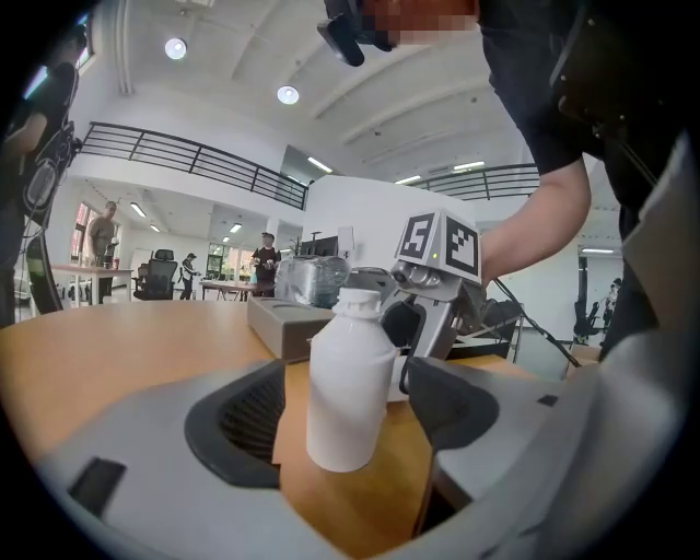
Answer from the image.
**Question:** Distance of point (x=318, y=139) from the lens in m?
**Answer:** 5.6 m

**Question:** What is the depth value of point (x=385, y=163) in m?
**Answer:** 7.3 m

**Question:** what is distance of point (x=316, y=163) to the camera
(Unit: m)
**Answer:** 6.2 m

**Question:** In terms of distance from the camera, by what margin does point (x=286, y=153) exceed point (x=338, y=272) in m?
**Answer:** 3.9 m

